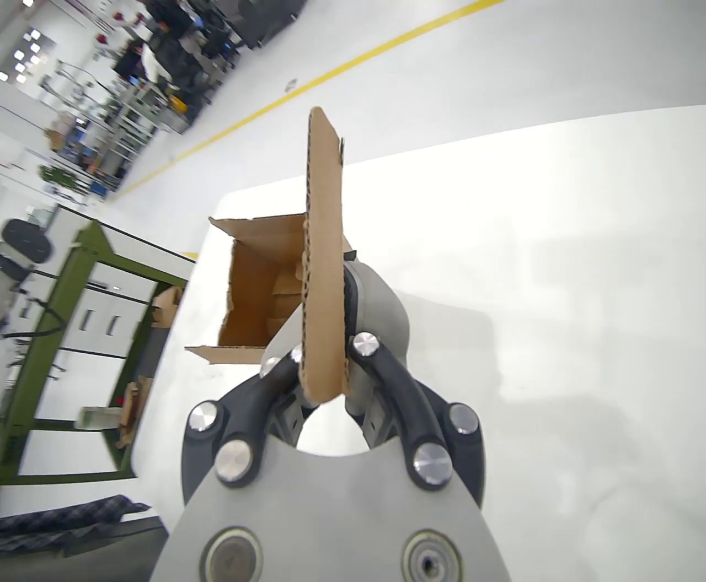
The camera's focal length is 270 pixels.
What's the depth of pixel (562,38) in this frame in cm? 89.8
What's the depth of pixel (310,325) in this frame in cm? 8.1
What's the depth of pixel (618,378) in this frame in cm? 15.7
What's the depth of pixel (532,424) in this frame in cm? 17.6
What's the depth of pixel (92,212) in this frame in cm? 342.7
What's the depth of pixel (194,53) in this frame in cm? 221.3
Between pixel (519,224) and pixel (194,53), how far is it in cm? 321.5
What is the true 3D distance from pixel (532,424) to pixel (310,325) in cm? 19.3
